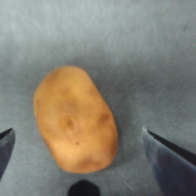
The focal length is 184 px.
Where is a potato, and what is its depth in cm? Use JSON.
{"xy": [74, 120], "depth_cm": 13.3}
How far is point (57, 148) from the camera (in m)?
0.137
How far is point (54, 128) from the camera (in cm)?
13.5
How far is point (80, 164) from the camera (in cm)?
14.0
